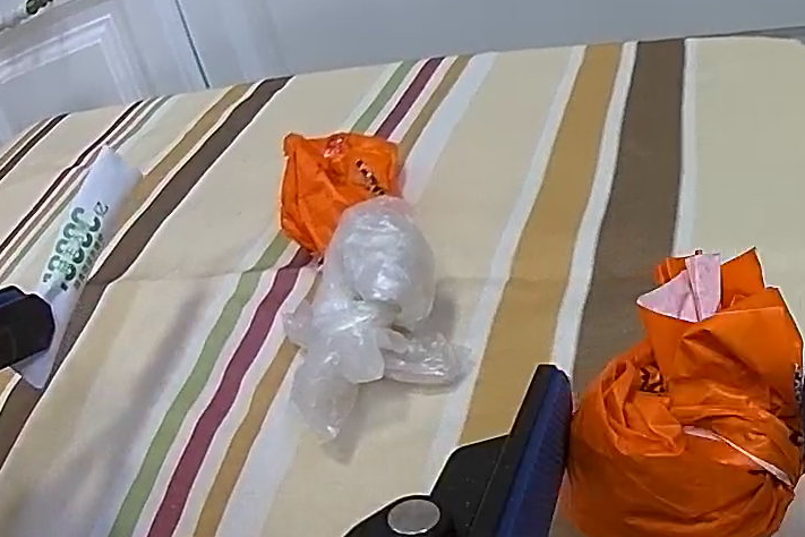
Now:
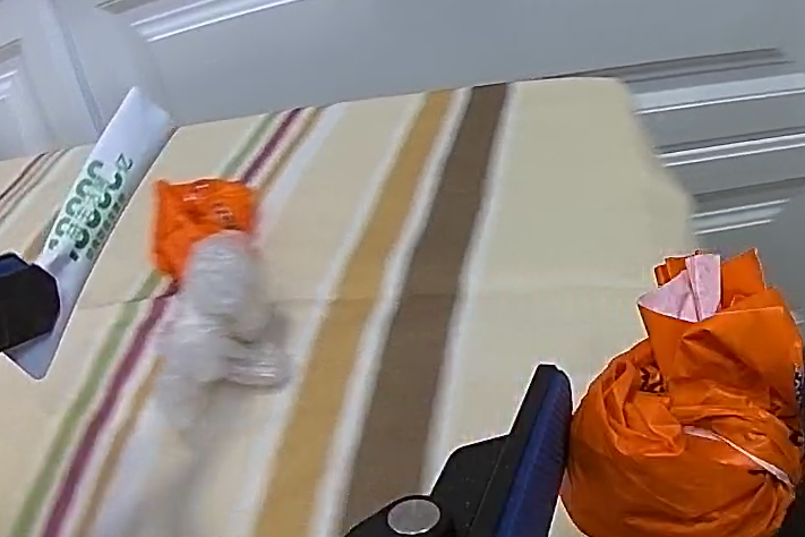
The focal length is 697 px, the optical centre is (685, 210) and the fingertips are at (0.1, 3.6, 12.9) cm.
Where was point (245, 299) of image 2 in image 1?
[411, 282]
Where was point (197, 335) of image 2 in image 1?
[350, 324]
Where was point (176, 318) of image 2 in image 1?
[313, 298]
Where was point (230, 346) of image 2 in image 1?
[389, 336]
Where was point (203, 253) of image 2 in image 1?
[354, 223]
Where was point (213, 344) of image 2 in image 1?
[370, 336]
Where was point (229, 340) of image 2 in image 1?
[388, 330]
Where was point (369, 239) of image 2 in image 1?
[544, 209]
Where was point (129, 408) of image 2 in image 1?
[252, 401]
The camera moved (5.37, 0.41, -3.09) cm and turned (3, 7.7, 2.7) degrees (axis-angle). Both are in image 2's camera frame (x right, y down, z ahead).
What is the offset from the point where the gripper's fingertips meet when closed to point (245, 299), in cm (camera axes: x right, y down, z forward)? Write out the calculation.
Match in image 1: (411, 282)
Lens distortion: too large to triangulate
Depth ≈ 22.1 cm
Right of the camera ≈ -16.4 cm
Down from the camera ≈ 3.3 cm
Offset = (right, down, depth) - fingertips = (-16.4, 3.3, 22.1) - (0.1, 3.6, 12.9) = (-16.5, -0.3, 9.2) cm
Between the fingers? no
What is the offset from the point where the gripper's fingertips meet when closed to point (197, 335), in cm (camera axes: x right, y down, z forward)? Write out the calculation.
Match in image 1: (350, 324)
Lens distortion: too large to triangulate
Depth ≈ 21.2 cm
Right of the camera ≈ -18.4 cm
Down from the camera ≈ 4.7 cm
Offset = (right, down, depth) - fingertips = (-18.4, 4.7, 21.2) - (0.1, 3.6, 12.9) = (-18.5, 1.1, 8.3) cm
Between the fingers? no
